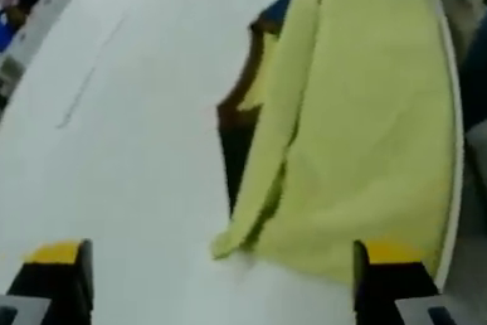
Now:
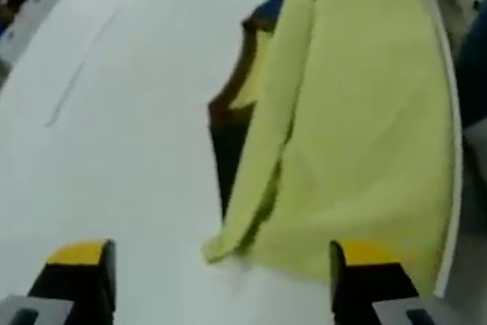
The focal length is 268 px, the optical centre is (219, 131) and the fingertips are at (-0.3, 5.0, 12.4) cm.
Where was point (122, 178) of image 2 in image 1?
[133, 178]
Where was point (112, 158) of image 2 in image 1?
[123, 159]
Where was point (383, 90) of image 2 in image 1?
[385, 91]
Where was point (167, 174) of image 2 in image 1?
[178, 174]
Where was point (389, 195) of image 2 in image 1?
[389, 195]
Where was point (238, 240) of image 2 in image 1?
[244, 236]
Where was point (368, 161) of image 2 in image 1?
[369, 162]
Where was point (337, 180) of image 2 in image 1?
[339, 181]
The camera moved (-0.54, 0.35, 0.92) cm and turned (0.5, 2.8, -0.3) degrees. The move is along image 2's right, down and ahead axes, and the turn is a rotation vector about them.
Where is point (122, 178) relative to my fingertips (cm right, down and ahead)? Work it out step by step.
Same point in image 1: (133, 178)
Lens distortion: small
Corrected for the turn = (133, 178) rotated by (-0.5, -2.8, 0.3) degrees = (118, 181)
Shift in x = 118 - 122 = -4 px, too small to triangulate
Depth ≈ 28.4 cm
Right of the camera ≈ -10.9 cm
Down from the camera ≈ 5.3 cm
Offset = (right, down, depth) - fingertips = (-10.9, 5.3, 28.4) - (-0.3, 5.0, 12.4) = (-10.6, 0.3, 16.0) cm
Between the fingers? no
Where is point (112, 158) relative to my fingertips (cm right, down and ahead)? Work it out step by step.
Same point in image 1: (123, 159)
Lens distortion: small
Corrected for the turn = (123, 159) rotated by (-0.5, -2.8, 0.3) degrees = (108, 161)
Shift in x = 108 - 112 = -4 px, too small to triangulate
Depth ≈ 30.5 cm
Right of the camera ≈ -12.9 cm
Down from the camera ≈ 3.2 cm
Offset = (right, down, depth) - fingertips = (-12.9, 3.2, 30.5) - (-0.3, 5.0, 12.4) = (-12.6, -1.8, 18.1) cm
Between the fingers? no
